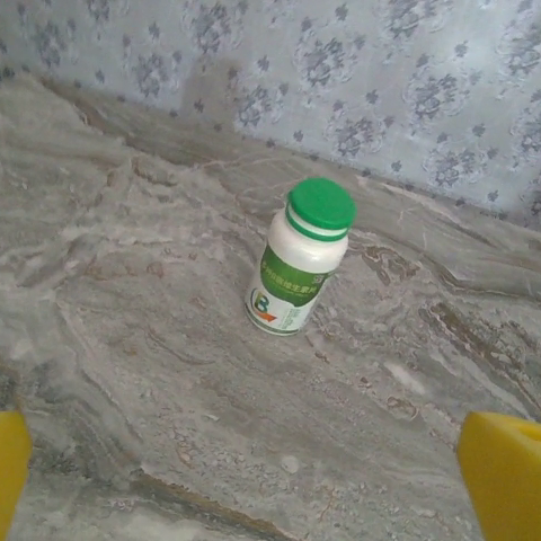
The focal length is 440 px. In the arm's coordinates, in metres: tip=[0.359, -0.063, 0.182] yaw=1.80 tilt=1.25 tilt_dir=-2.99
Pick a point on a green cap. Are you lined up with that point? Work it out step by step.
Green cap: at (322, 204)
Going straight down, the gripper lands: below the picture
Error right in the picture: about 0.060 m
Error up in the picture: about 0.170 m
Picture right, in the arm's axes = (cos(yaw), sin(yaw)) = (cos(1.80), sin(1.80)) = (-0.227, 0.974)
Picture up, in the arm's axes = (-sin(yaw), cos(yaw)) = (-0.974, -0.227)
Move = error right * picture right + error up * picture up = 0.060 * (-0.227, 0.974) + 0.170 * (-0.974, -0.227) = (-0.179, 0.020) m
Target = tip + move = (0.359, -0.063) + (-0.179, 0.020) = (0.180, -0.043) m
Distance to move = sqrt((-0.179)^2 + 0.020^2) = 0.180 m
Lined up (within 0.02 m)? 0.180 >= 0.02, so no
